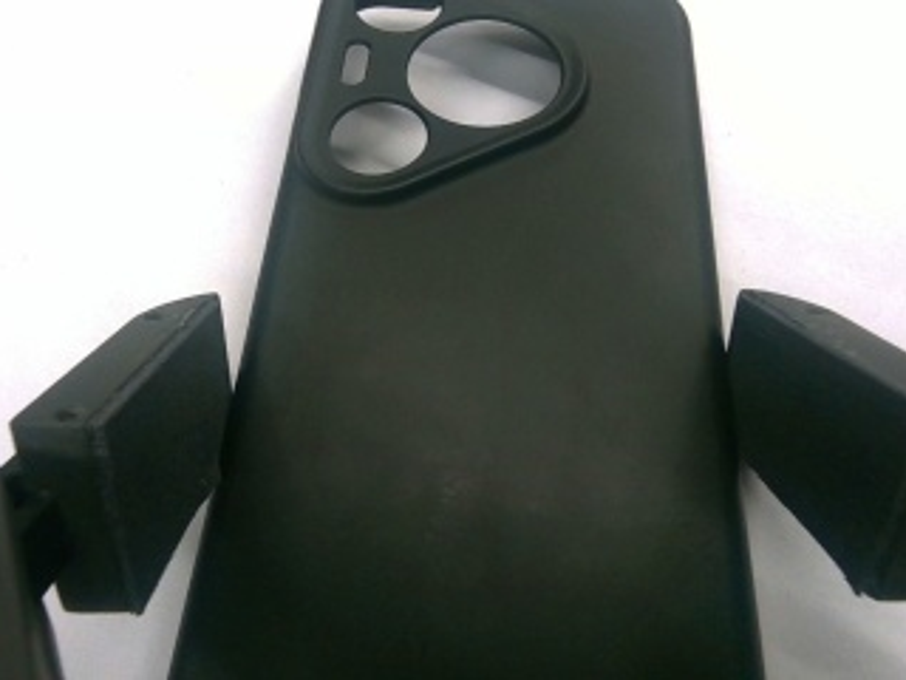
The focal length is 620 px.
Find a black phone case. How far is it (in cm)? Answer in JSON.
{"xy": [477, 514], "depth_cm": 7.8}
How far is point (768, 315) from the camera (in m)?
0.079
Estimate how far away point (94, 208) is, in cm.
12.5
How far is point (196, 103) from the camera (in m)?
0.137
